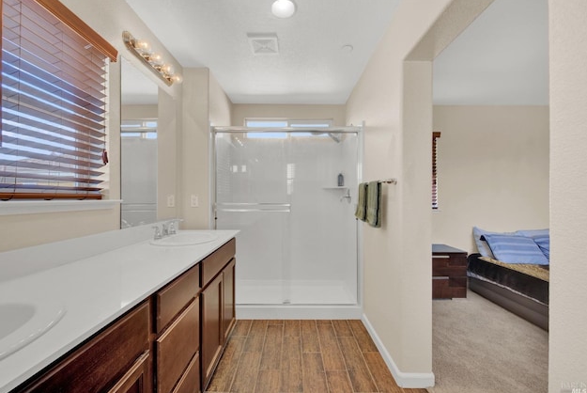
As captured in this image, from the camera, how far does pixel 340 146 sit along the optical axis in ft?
9.79

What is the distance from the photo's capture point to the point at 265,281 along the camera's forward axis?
2972 mm

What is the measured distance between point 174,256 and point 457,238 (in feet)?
12.0

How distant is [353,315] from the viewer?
8.48 ft

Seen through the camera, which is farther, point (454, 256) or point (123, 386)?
point (454, 256)

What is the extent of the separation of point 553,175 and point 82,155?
1905mm

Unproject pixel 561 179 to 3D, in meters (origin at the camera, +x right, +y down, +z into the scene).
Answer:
(0.68, -0.04, 0.64)

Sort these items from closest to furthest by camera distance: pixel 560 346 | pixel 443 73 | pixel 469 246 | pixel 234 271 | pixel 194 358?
pixel 560 346, pixel 194 358, pixel 234 271, pixel 443 73, pixel 469 246

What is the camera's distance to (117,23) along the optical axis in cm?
163

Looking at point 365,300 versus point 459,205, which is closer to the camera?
point 365,300

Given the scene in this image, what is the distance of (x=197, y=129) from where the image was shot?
8.24ft

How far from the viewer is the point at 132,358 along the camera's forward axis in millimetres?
841

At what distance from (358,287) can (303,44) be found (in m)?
2.39

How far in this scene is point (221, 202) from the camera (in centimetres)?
278

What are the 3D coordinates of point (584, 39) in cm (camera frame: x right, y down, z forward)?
(68, -37, 59)

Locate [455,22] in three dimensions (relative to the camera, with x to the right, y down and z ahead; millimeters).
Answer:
(815, -874, 1273)

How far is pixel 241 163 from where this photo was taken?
2.93 m

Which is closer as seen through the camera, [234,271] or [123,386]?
[123,386]

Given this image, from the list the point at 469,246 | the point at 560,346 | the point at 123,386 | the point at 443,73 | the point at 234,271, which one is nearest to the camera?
the point at 560,346

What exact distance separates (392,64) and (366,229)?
1463mm

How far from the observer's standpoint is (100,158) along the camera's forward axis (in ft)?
4.75

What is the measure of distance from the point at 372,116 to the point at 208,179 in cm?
169

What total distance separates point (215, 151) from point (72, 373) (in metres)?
2.30
